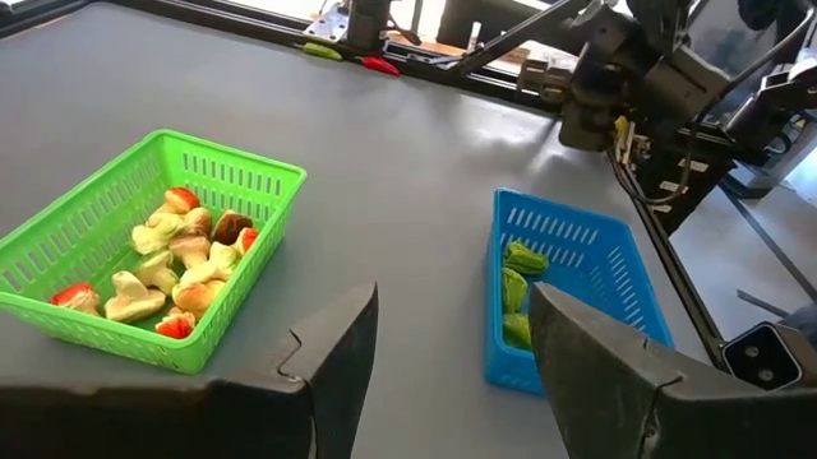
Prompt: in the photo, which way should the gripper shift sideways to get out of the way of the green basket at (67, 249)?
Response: right

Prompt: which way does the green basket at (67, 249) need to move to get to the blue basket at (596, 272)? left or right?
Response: right

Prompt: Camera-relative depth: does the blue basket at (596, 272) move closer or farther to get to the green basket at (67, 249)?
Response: closer

